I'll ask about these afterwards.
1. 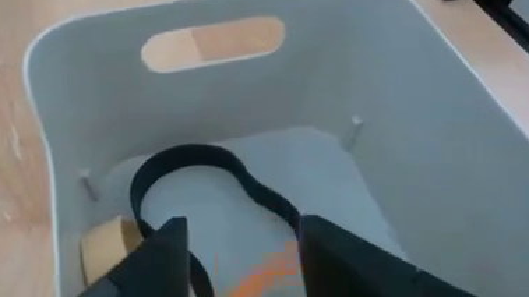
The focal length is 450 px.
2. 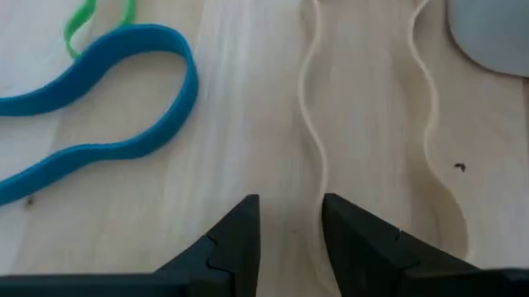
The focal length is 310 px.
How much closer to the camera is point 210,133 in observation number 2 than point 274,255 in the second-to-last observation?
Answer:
7.1 cm.
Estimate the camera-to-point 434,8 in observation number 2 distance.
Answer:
13.3 cm.
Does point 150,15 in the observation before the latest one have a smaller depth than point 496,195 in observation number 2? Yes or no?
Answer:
No.
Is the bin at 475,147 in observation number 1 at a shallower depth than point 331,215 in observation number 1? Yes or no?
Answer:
Yes.
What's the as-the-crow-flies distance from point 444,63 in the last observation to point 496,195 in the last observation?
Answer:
5.5 cm.
